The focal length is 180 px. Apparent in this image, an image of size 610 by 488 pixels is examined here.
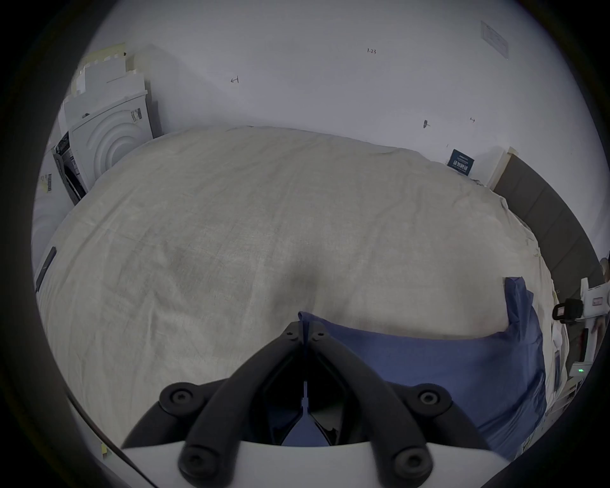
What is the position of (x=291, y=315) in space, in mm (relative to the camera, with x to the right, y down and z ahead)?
(-16, 79, 192)

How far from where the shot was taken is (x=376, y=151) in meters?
0.606

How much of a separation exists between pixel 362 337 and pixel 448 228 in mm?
341

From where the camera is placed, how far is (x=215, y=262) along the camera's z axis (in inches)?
8.83

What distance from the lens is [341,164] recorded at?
0.463 metres

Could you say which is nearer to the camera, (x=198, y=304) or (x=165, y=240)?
(x=198, y=304)

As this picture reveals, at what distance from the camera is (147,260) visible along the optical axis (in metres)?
0.210

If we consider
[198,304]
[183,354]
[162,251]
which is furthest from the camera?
[162,251]

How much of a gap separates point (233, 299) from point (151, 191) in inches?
14.79

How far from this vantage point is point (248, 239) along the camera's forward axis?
0.837ft

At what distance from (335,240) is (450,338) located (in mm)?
231

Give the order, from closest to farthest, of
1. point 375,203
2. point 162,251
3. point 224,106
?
point 162,251 < point 375,203 < point 224,106

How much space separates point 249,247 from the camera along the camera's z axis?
0.807 feet

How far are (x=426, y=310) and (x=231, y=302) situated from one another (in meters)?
0.257

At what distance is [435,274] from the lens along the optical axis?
0.807 feet

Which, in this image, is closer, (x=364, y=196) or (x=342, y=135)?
(x=364, y=196)

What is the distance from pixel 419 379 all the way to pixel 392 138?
3.111 ft

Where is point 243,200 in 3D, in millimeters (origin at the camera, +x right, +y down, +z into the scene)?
(-115, -82, 313)

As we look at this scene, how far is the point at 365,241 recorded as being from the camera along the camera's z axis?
0.275 m

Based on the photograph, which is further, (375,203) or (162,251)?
(375,203)

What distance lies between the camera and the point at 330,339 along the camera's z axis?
8.5cm

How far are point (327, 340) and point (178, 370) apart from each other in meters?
0.180

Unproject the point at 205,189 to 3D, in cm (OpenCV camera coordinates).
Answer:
(-21.3, -11.8, 33.2)
